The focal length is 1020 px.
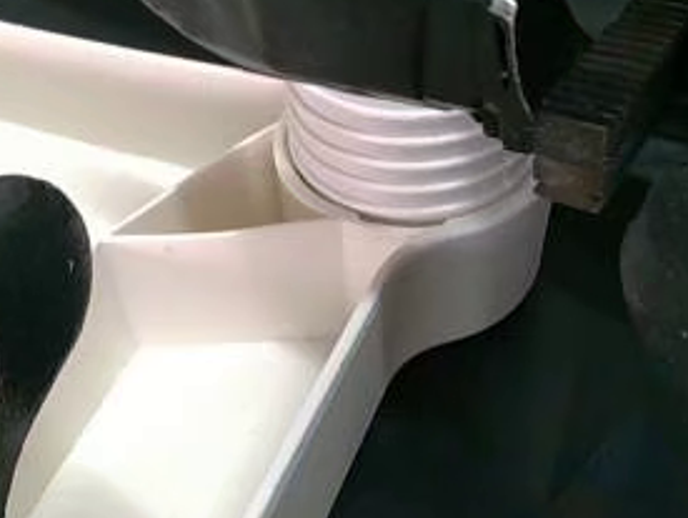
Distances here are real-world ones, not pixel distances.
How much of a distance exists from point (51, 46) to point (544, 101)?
14.1cm

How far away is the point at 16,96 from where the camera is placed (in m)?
0.240

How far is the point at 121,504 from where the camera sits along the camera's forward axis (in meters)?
0.183

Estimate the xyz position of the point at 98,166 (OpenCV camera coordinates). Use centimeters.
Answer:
(-5.8, -2.2, 23.4)

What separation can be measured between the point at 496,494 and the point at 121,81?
0.118 meters

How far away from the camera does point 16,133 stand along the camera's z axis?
0.244 meters

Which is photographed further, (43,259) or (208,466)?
(208,466)

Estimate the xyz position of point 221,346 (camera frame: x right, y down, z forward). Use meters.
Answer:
(-0.024, 0.017, 0.195)

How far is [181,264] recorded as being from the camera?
176mm

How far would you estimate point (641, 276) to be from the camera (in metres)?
0.100

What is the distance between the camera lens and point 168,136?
0.227m

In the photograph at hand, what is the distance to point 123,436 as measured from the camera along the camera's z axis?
191mm

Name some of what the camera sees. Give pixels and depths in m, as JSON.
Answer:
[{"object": "corner socket", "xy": [414, 176], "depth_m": 0.155}]

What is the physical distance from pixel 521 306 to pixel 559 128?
3.43 inches

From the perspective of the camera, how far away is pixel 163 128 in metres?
0.226

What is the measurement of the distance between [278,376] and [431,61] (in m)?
0.089

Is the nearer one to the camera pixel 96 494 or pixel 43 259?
pixel 43 259

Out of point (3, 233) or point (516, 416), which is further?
point (516, 416)
